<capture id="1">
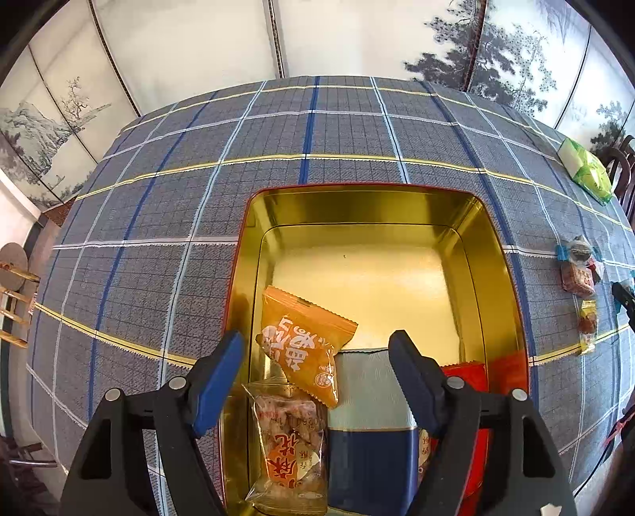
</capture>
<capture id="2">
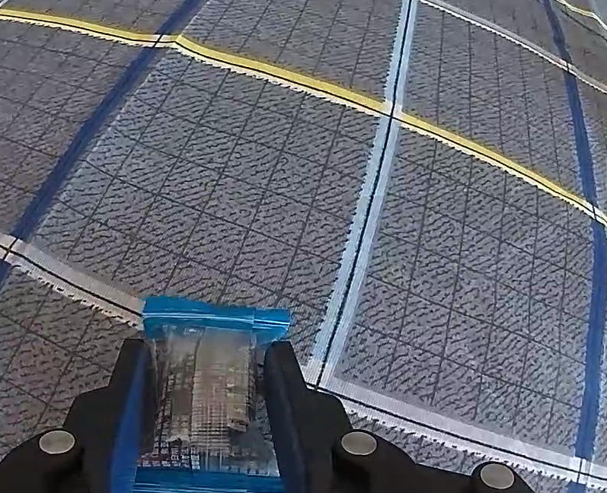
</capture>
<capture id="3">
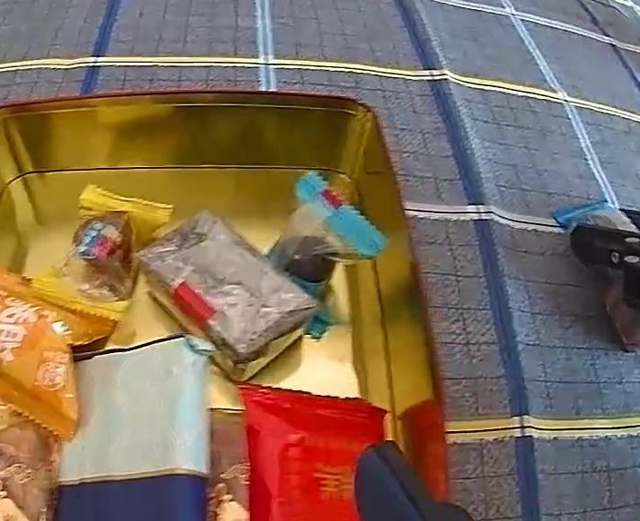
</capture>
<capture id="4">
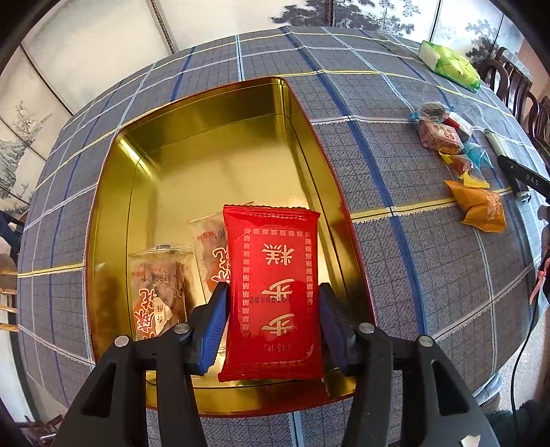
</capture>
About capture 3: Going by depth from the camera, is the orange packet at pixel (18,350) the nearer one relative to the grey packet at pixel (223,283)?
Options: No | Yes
Yes
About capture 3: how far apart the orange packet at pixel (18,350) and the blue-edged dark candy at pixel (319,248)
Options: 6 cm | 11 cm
11 cm
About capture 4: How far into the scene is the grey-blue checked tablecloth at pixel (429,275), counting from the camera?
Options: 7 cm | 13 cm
13 cm
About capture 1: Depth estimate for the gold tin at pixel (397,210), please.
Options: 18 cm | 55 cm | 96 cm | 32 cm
18 cm
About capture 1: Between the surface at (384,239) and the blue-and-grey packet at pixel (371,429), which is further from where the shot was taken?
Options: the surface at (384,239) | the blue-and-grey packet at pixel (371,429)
the surface at (384,239)
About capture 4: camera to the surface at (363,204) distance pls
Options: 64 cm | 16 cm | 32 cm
16 cm
